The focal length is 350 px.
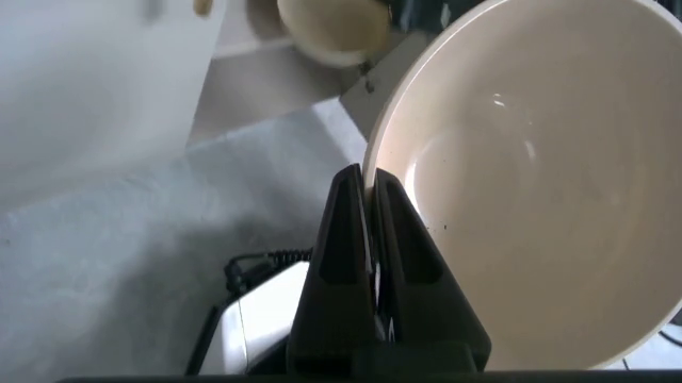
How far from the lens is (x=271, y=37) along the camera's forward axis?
0.429m

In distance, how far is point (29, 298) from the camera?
0.566 metres

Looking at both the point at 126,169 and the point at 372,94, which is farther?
the point at 372,94

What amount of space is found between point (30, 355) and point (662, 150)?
2.646 feet

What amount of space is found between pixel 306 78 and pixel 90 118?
48.4 centimetres

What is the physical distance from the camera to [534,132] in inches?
6.83

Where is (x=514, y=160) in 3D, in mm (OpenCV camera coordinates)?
(90, -19, 178)

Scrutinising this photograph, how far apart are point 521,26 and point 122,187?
718 millimetres

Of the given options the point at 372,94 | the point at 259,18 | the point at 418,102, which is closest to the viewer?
the point at 418,102

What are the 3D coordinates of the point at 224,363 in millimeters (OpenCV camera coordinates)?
(-159, 232, 479)

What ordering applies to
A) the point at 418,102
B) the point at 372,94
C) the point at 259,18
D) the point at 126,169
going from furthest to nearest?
the point at 372,94 > the point at 126,169 > the point at 259,18 > the point at 418,102

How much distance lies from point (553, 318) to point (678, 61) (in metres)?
0.116

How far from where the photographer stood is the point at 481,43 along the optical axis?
13.8cm

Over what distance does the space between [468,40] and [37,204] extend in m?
0.735

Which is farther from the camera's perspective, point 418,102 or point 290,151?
point 290,151

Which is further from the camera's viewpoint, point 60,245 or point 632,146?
point 60,245

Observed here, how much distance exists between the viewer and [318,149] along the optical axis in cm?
88.3

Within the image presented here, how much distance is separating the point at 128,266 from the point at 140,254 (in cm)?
2.8

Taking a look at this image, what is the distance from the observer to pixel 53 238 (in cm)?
59.6

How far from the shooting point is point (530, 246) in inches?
6.94

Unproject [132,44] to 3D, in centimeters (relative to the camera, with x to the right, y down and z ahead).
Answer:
(-16.0, -11.8, 26.7)

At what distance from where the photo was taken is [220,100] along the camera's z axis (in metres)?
0.653

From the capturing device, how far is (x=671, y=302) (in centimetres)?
14.1
